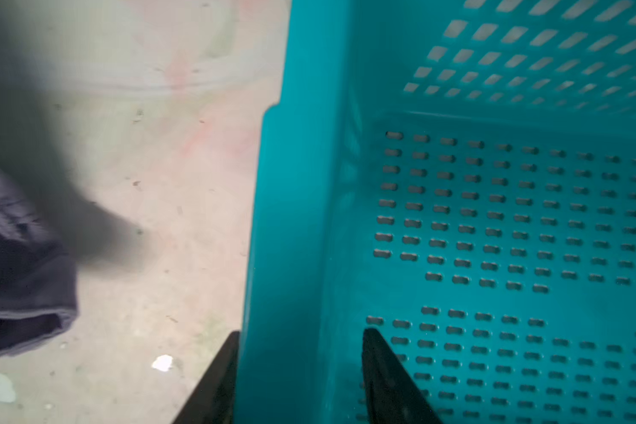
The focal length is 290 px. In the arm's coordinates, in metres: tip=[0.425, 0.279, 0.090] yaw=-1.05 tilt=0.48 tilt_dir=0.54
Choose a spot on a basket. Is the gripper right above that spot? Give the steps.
Basket: pixel (480, 178)
Spot straight below the gripper: (299, 271)
Offset right in the image ~ 0.096 m
Offset up in the image ~ 0.051 m
Image right, in the arm's axes = (cos(yaw), sin(yaw)) = (cos(-1.05), sin(-1.05)) = (0.498, -0.867)
Image up, in the arm's axes = (-sin(yaw), cos(yaw)) = (0.867, 0.498)
Move = offset right * image right + offset up * image up = 0.096 * (0.498, -0.867) + 0.051 * (0.867, 0.498) = (0.092, -0.058) m
Goal = tip + move = (0.425, 0.279) + (0.092, -0.058) = (0.517, 0.221) m
Length of the move = sqrt(0.092**2 + (-0.058)**2) = 0.109 m
Lined up (within 0.02 m)? 0.109 >= 0.02, so no
